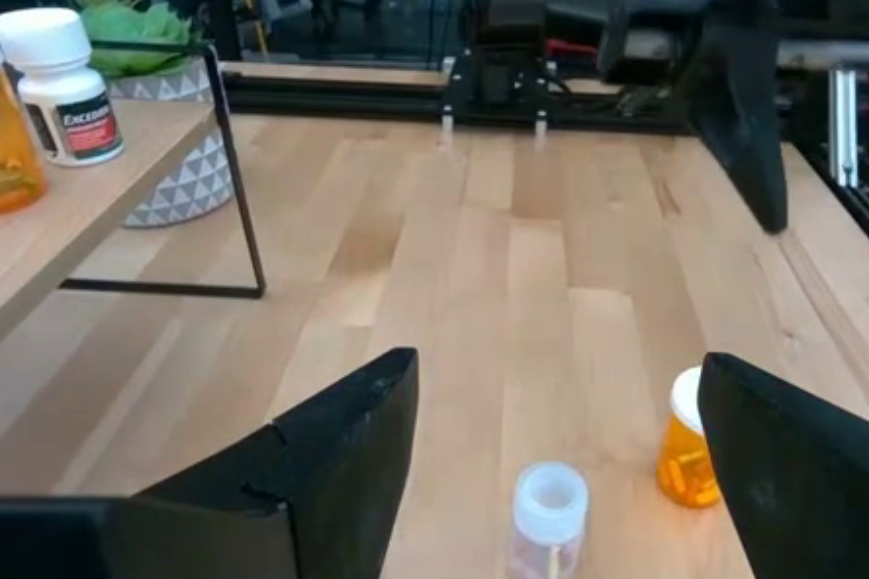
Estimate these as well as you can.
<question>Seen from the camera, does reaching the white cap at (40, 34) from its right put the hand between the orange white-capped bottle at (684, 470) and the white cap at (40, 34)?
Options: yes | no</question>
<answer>yes</answer>
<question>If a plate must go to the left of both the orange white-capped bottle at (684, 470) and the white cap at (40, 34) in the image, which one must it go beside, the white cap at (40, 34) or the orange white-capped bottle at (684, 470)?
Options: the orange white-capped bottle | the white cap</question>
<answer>the white cap</answer>
